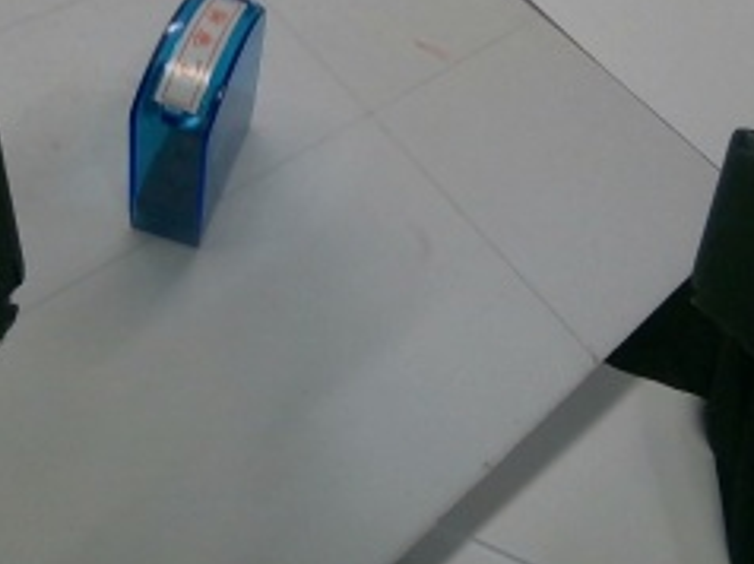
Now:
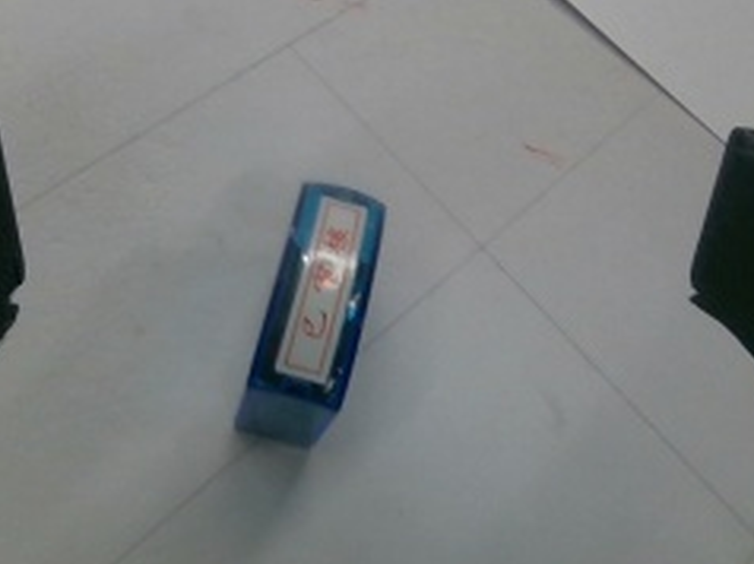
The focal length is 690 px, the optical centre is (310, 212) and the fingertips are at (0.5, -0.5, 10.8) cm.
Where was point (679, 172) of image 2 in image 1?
[552, 76]
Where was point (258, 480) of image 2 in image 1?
[149, 268]
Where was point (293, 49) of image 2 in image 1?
out of view
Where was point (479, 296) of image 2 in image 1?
[363, 149]
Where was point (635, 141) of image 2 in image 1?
[514, 48]
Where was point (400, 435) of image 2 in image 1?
[280, 246]
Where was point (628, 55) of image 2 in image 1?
out of view
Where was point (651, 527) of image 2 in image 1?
[499, 339]
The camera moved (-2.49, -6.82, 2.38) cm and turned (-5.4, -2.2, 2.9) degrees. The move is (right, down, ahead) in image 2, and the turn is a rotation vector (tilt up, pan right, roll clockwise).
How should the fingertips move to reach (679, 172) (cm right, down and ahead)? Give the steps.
Match in image 1: (552, 76)
Lens distortion: small
Without the rotation = (552, 76) rotated by (5.4, 2.2, -2.9) degrees = (579, -9)
Disparity in y = -9 - 172 = -181 px
Pixels from centre = -9 - 212 = -221 px
Depth = (focal length * move down - pixels from centre * move ahead) / disparity = (690 * (-6.82) - (-221) * 2.38) / (-181) = (-4705.8 - (-525.98)) / (-181) = -4179.82 / (-181) = 23.1 cm
Right of the camera: about 12.5 cm
Down from the camera: about -1.4 cm
Offset = (right, down, depth) - fingertips = (12.5, -1.4, 23.1) - (0.5, -0.5, 10.8) = (12.0, -0.9, 12.3) cm
Between the fingers? no
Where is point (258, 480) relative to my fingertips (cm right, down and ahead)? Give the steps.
Match in image 1: (149, 268)
Lens distortion: small
Without the rotation = (149, 268) rotated by (5.4, 2.2, -2.9) degrees = (179, 210)
Disparity in y = 210 - 480 = -270 px
Pixels from centre = 210 - 212 = -2 px
Depth = (focal length * move down - pixels from centre * move ahead) / disparity = (690 * (-6.82) - (-2) * 2.38) / (-270) = (-4705.8 - (-4.76)) / (-270) = -4701.04 / (-270) = 17.4 cm
Right of the camera = (x - centre x) * depth / focal length = (258 - 310) * 17.4 / 690 = -1.3 cm
Down from the camera = (y - centre y) * depth / focal length = (480 - 212) * 17.4 / 690 = 6.8 cm
Offset = (right, down, depth) - fingertips = (-1.3, 6.8, 17.4) - (0.5, -0.5, 10.8) = (-1.8, 7.3, 6.6) cm
Between the fingers? no
